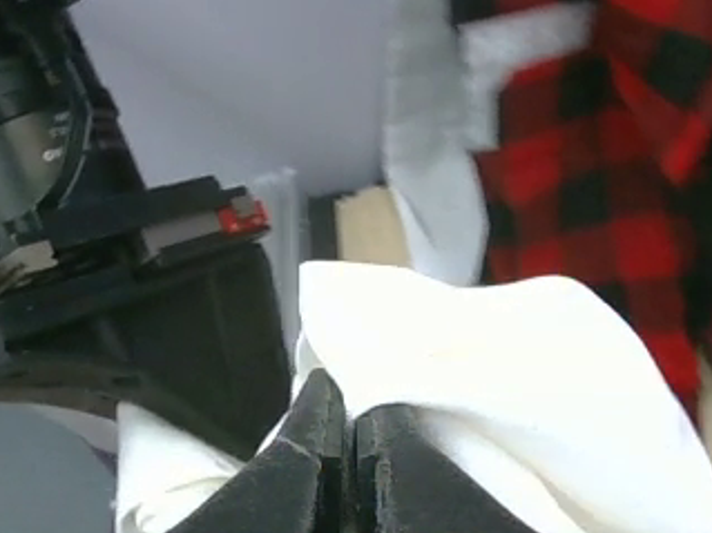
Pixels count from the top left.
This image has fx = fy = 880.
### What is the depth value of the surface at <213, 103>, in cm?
74

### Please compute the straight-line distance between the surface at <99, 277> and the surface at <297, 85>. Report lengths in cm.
51

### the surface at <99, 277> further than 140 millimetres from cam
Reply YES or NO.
YES.

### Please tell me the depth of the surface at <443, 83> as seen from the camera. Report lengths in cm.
71

